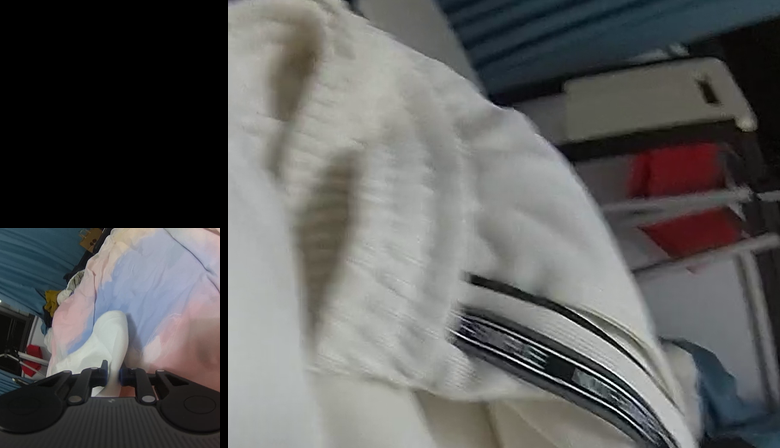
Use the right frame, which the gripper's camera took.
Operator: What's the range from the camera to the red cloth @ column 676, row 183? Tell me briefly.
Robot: Measured from the camera, the red cloth @ column 676, row 183 is 57.6 in away.
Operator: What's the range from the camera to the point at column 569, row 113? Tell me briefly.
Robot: Measured from the camera, the point at column 569, row 113 is 52.9 in away.
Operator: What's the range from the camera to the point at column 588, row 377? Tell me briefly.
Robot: Measured from the camera, the point at column 588, row 377 is 8.4 in away.
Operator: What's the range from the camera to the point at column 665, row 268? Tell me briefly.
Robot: Measured from the camera, the point at column 665, row 268 is 55.9 in away.
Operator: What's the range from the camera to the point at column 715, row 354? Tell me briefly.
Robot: Measured from the camera, the point at column 715, row 354 is 66.3 in away.
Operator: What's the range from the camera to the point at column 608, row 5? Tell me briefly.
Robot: Measured from the camera, the point at column 608, row 5 is 63.9 in away.
